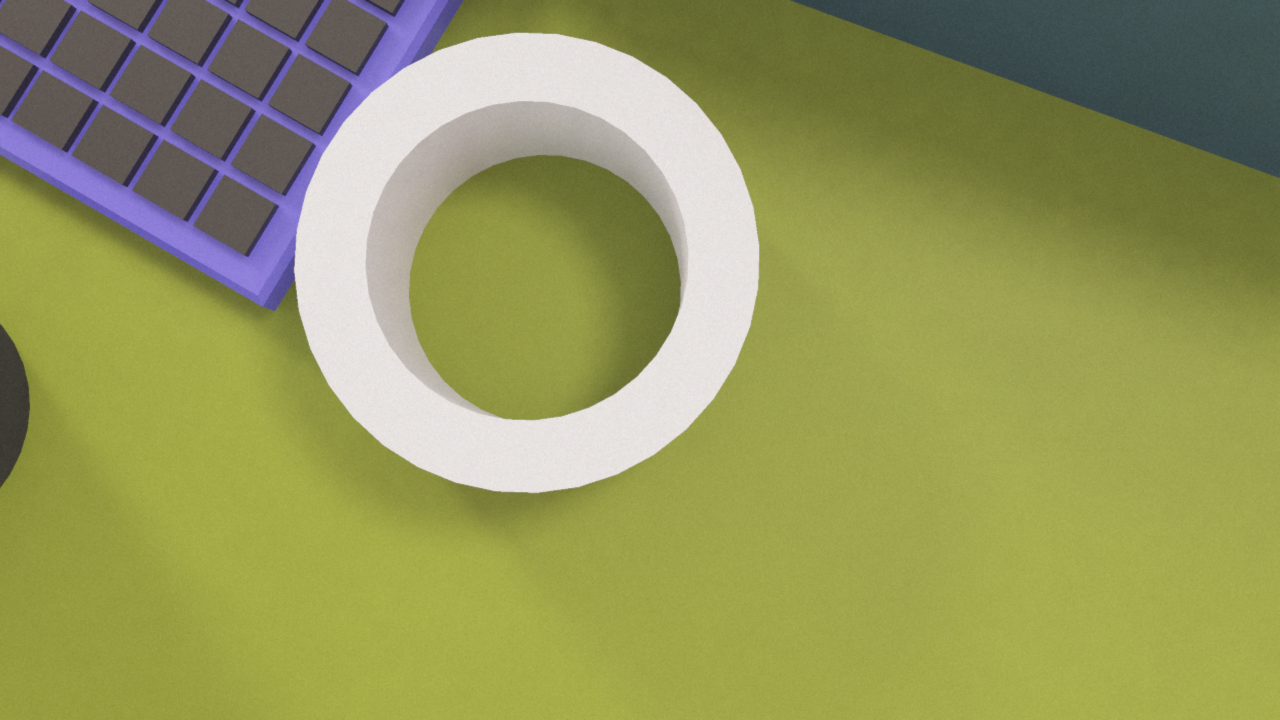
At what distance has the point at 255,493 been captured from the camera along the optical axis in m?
0.298

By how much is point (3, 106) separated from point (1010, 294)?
278mm

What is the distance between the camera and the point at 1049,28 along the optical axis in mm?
271

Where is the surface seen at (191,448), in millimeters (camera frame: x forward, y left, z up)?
(299, 124, -24)

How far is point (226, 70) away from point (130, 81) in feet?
0.085

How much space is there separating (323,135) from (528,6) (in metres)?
0.069

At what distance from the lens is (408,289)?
0.989ft

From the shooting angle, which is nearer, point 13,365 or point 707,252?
point 707,252

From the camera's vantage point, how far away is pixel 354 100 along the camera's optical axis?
0.292m

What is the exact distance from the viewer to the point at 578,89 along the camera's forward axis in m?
0.258

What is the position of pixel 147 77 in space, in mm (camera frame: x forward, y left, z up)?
(290, 132, 76)

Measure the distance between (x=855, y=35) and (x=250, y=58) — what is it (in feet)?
0.548

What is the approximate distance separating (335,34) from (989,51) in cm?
17.7

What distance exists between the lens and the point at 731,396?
300 millimetres

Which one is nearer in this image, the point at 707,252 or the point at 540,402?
the point at 707,252

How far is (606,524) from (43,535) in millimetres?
154

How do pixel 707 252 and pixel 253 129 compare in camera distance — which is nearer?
pixel 707 252

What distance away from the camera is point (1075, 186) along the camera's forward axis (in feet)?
1.000

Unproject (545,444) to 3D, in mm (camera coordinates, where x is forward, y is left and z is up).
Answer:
(251, 22, -20)

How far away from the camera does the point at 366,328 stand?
25.3cm

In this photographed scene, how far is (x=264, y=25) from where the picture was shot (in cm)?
29.4
